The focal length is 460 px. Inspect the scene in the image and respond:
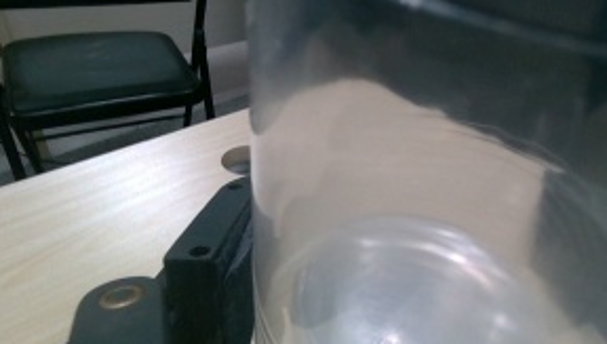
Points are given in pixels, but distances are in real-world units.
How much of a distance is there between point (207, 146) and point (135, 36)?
94.2 cm

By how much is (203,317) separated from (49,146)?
5.117 feet

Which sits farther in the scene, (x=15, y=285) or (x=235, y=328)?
(x=15, y=285)

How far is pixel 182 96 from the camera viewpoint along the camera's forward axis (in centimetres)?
110.8

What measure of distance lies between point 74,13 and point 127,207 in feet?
3.718

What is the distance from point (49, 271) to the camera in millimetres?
330

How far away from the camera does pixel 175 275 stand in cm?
7.4

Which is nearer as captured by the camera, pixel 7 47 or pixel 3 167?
pixel 7 47

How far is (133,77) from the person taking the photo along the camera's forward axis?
108.9 cm

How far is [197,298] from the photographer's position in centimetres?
7.4

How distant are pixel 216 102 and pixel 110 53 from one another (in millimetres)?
474

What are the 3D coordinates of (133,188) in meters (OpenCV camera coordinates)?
(-0.141, 0.014, 0.405)

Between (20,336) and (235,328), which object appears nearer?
(235,328)

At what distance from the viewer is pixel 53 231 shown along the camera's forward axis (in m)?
0.362

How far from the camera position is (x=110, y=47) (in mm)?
1212

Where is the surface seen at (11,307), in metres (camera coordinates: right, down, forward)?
(-0.180, 0.084, 0.307)

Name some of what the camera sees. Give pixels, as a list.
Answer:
- cups (462, 197)

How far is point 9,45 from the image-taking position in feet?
3.866
